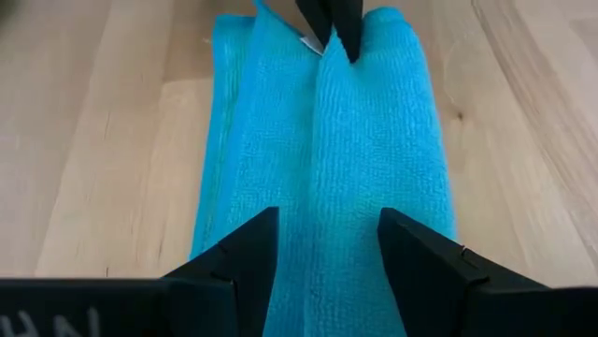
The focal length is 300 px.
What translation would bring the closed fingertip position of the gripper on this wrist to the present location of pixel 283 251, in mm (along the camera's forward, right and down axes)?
(12, -17, 13)

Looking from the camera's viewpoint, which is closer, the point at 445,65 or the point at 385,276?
the point at 385,276

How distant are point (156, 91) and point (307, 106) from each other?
9.4 centimetres

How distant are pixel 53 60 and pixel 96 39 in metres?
0.030

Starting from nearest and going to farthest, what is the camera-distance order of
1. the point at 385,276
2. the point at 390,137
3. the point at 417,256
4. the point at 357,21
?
the point at 417,256
the point at 385,276
the point at 390,137
the point at 357,21

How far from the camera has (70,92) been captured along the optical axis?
183 mm

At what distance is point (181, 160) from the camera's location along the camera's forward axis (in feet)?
0.512

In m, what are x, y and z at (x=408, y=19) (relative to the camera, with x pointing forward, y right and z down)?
(0.185, 0.066, -0.094)

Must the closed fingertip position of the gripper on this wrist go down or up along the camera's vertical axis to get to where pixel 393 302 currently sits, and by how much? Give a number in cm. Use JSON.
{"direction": "down", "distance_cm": 2.8}

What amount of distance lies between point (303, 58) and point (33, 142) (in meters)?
0.159

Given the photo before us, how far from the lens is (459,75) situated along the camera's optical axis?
0.541ft

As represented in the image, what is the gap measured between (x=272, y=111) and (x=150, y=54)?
0.101 metres

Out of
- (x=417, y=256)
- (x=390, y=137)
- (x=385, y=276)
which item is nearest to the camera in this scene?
(x=417, y=256)

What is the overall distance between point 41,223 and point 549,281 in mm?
230

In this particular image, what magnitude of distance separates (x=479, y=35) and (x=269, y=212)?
0.166 meters

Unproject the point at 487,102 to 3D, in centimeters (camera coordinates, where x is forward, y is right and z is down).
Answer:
(15.7, 9.7, -3.6)

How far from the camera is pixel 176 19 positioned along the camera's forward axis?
0.667 feet

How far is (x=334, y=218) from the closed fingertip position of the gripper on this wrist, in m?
0.010

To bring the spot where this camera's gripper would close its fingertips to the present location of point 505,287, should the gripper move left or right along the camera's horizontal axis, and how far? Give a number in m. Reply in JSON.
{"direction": "right", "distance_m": 0.027}

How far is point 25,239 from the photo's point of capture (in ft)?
0.475

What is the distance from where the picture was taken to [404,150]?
0.129 meters

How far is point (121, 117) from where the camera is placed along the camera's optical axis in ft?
0.562

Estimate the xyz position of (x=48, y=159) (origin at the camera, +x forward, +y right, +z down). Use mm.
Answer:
(163, -138, -6)

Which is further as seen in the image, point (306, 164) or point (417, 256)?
point (306, 164)

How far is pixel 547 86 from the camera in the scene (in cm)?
15.8

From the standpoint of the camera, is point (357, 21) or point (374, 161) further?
point (357, 21)

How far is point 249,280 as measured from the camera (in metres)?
0.069
